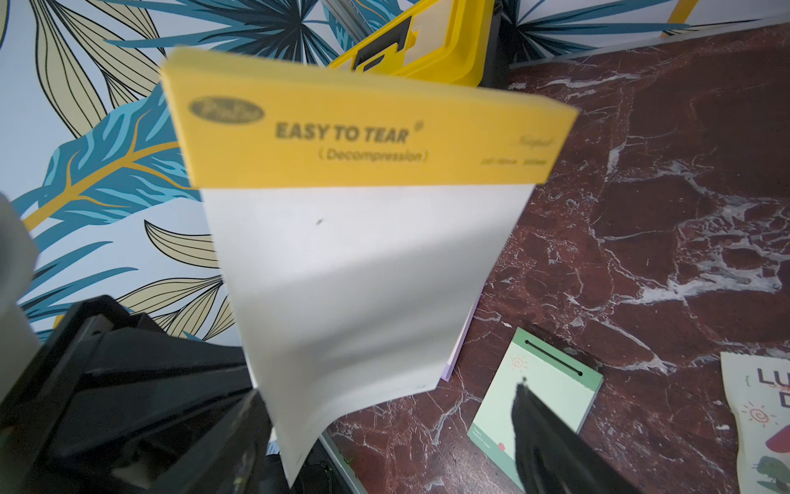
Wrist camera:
The sideways and vertical offset from the gripper's axis to the yellow back cover at x=278, y=124 is 2 cm left and 8 cm up.
